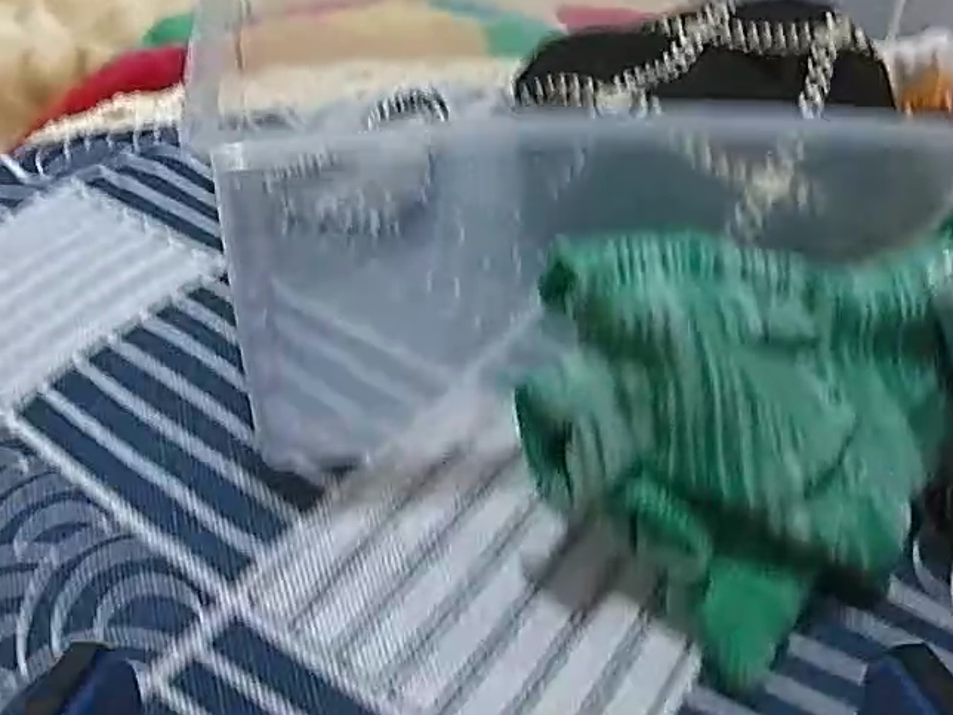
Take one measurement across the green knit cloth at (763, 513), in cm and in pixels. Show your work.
Real size ≈ 7.1 cm
Opposite edges: (745, 248), (773, 661)
Size in pixels = √((773 - 745)² + (661 - 248)²) = 414 px
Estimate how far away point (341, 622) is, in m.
0.151
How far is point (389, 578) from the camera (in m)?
0.159
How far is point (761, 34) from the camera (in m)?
0.224
